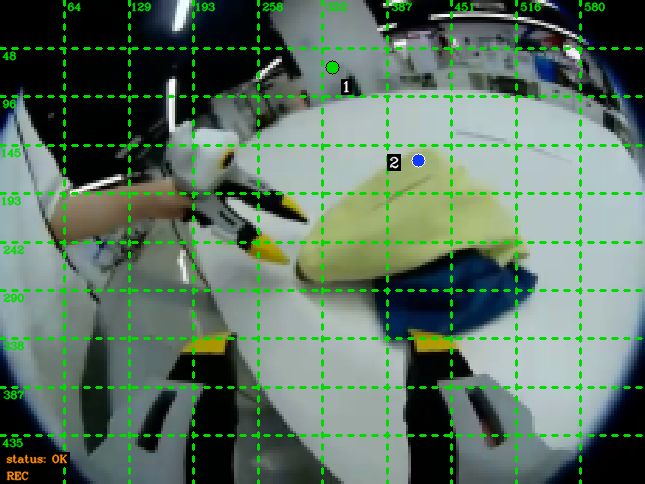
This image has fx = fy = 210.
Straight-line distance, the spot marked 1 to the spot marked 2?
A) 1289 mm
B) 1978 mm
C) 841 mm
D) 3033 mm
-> D) 3033 mm
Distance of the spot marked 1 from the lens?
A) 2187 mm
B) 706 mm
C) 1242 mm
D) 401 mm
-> A) 2187 mm
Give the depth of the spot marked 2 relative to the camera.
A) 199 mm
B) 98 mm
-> A) 199 mm
